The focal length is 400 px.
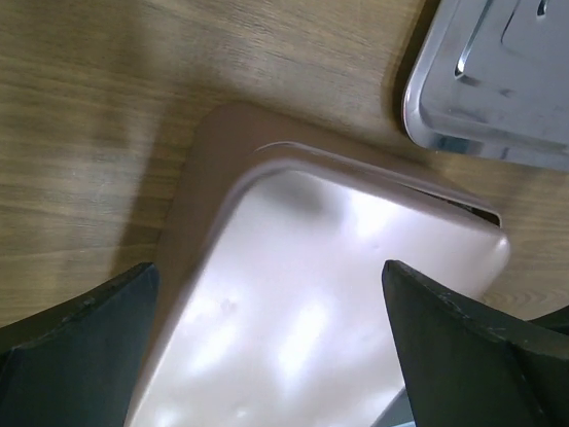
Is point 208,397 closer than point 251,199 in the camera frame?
No

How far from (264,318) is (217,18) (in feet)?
0.436

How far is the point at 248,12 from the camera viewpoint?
0.176 meters

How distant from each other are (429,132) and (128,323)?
20.4cm

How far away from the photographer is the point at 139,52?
16.5 centimetres

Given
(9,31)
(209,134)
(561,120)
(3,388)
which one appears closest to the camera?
(3,388)

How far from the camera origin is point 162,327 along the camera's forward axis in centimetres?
16.9

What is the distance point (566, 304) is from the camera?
52.9cm

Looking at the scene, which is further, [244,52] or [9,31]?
[244,52]

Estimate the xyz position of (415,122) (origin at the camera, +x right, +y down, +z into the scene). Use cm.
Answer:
(7.6, -5.3, 23.8)

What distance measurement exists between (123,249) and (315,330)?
0.108 meters

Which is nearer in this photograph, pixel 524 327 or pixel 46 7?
pixel 524 327

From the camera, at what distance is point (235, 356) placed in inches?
7.38

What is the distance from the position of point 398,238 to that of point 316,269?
0.043 m

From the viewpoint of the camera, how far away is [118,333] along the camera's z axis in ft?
0.366

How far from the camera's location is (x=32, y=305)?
0.202 metres

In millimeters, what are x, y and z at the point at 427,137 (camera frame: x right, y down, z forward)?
(87, -47, 248)

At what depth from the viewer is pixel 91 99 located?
0.544 ft

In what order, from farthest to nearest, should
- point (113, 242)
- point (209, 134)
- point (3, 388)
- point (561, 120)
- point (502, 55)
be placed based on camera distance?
point (561, 120)
point (502, 55)
point (113, 242)
point (209, 134)
point (3, 388)

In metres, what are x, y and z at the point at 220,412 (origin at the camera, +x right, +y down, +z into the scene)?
(-0.033, 0.103, 0.206)

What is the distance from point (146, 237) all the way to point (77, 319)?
0.124 metres

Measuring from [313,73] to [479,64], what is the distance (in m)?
0.114

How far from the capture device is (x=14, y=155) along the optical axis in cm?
16.4
